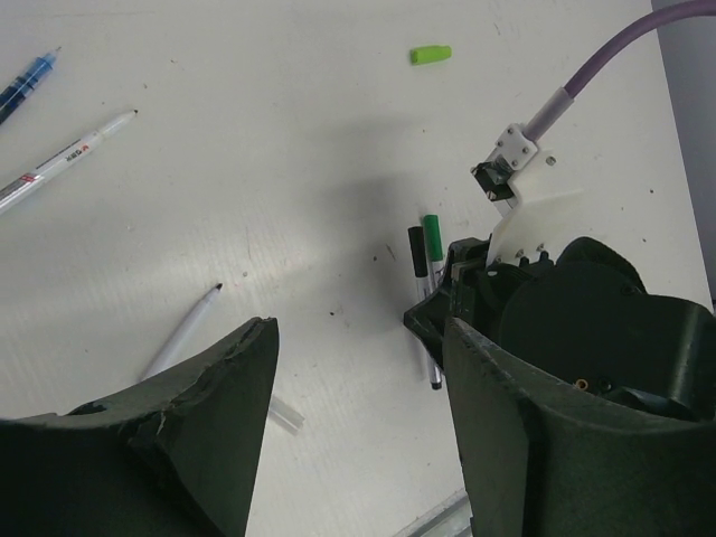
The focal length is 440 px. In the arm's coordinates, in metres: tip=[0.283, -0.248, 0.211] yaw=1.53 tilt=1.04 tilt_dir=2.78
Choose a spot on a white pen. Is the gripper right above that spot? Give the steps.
White pen: pixel (78, 150)
Spot straight below the gripper: (235, 315)
Gap right in the image: about -0.103 m
Gap up in the image: about 0.103 m
Image right, in the arm's axes = (cos(yaw), sin(yaw)) = (cos(1.53), sin(1.53)) = (0.041, 0.999)
Image up, in the arm's axes = (-sin(yaw), cos(yaw)) = (-0.999, 0.041)
Move = gap right * image right + gap up * image up = -0.103 * (0.041, 0.999) + 0.103 * (-0.999, 0.041) = (-0.107, -0.099) m
Goal = tip + move = (0.283, -0.248) + (-0.107, -0.099) = (0.176, -0.347) m
Distance to move = sqrt((-0.107)^2 + (-0.099)^2) = 0.146 m
Lined up (within 0.02 m)? 0.146 >= 0.02, so no
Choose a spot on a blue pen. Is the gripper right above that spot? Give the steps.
Blue pen: pixel (26, 83)
Spot straight below the gripper: (235, 315)
Gap right in the image: about -0.131 m
Gap up in the image: about 0.139 m
Image right, in the arm's axes = (cos(yaw), sin(yaw)) = (cos(1.53), sin(1.53)) = (0.041, 0.999)
Image up, in the arm's axes = (-sin(yaw), cos(yaw)) = (-0.999, 0.041)
Move = gap right * image right + gap up * image up = -0.131 * (0.041, 0.999) + 0.139 * (-0.999, 0.041) = (-0.144, -0.125) m
Goal = tip + move = (0.283, -0.248) + (-0.144, -0.125) = (0.139, -0.373) m
Distance to move = sqrt((-0.144)^2 + (-0.125)^2) = 0.191 m
Lined up (within 0.02 m)? 0.191 >= 0.02, so no
